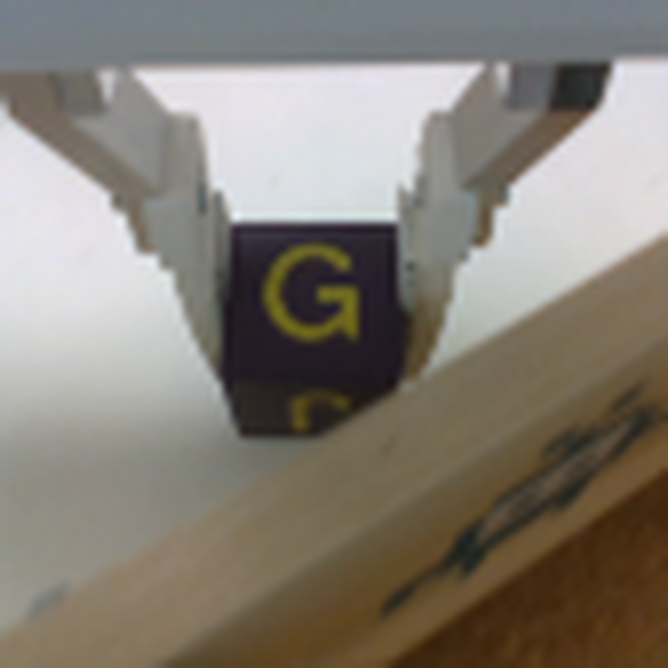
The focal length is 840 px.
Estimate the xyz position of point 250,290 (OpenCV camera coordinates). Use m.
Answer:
(-0.020, -0.010, 0.178)

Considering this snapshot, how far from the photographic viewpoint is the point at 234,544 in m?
0.119

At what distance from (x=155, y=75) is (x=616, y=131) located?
136 millimetres

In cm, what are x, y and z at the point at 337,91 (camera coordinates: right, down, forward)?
(-0.1, -7.3, 24.9)

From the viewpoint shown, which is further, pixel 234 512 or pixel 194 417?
pixel 194 417

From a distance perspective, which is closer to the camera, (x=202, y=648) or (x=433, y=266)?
(x=202, y=648)

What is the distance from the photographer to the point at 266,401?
189 millimetres

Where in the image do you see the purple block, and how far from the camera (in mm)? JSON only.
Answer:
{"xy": [314, 337], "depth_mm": 176}

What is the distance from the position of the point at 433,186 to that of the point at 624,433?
0.071 metres

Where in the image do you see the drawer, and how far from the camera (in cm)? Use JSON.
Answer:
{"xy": [441, 497], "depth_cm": 13.1}

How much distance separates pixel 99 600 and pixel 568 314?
0.084 meters

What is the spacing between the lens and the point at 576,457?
0.551 feet

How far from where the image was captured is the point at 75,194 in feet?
0.753

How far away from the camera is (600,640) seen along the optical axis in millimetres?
182

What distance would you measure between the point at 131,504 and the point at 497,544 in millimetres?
83

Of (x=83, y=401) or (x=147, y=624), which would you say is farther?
(x=83, y=401)

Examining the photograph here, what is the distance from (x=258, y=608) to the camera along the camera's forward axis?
0.119 metres

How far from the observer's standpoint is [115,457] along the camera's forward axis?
0.199 m

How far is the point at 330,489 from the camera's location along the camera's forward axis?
12.3 centimetres
